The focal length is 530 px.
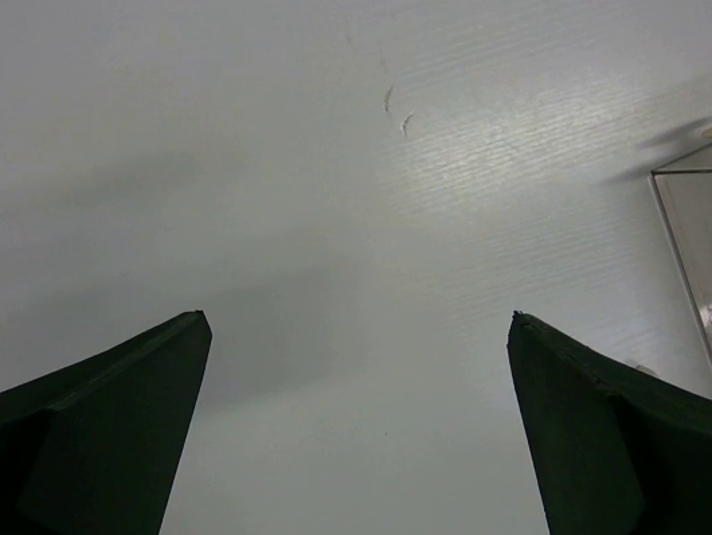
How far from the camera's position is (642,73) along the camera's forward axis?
301 mm

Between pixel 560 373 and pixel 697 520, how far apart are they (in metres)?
0.044

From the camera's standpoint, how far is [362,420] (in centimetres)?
32.1

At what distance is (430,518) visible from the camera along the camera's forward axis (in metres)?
0.334

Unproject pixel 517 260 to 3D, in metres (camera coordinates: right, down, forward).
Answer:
(0.098, -0.004, 0.313)

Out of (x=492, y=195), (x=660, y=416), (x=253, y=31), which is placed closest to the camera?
(x=660, y=416)

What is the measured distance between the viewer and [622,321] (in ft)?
1.062

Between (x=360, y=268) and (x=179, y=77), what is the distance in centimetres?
14.4

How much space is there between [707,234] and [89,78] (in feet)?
1.225

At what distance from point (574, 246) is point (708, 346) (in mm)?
117

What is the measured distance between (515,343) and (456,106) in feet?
0.636

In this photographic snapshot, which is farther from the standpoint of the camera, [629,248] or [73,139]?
[629,248]

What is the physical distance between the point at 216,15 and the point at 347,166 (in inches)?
4.17

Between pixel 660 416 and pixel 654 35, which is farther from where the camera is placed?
pixel 654 35

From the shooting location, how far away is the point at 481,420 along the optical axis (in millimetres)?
327

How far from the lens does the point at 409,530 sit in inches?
13.16

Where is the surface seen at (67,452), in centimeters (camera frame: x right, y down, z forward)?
(-4.7, 3.0, 8.7)

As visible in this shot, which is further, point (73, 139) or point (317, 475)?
point (317, 475)

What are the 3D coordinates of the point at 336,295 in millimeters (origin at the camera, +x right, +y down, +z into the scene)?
(-11, 16, 309)

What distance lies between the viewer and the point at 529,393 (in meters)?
0.128

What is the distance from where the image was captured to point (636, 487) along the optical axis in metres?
0.075

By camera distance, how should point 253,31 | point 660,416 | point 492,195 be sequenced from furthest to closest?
1. point 492,195
2. point 253,31
3. point 660,416

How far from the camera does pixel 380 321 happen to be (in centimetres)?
31.3
